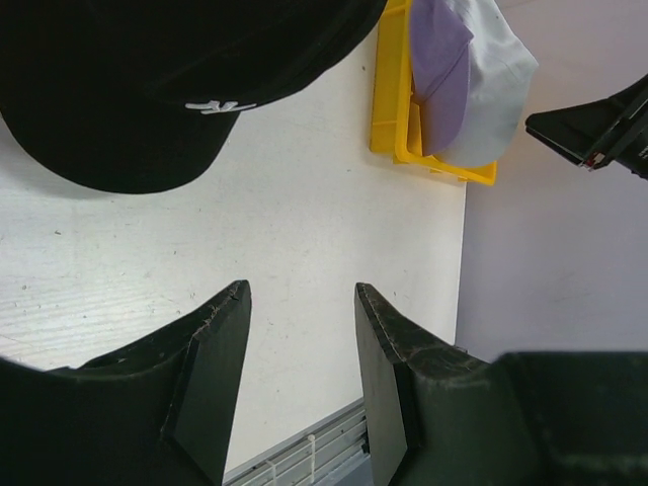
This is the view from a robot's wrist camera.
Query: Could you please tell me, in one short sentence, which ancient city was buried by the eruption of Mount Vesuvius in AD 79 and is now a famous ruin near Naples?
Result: The city was Pompeii.
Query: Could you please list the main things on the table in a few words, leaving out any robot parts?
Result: Black cap, yellow bin, purple and pale grey items
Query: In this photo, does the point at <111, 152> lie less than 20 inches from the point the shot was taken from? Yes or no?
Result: Yes
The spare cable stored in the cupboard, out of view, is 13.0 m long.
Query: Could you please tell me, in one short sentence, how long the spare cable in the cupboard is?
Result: The spare cable is 13.0 m long.
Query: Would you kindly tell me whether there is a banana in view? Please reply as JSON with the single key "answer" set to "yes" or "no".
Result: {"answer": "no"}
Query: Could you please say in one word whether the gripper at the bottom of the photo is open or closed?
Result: Open
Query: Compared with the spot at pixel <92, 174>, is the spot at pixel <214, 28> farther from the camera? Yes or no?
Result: No
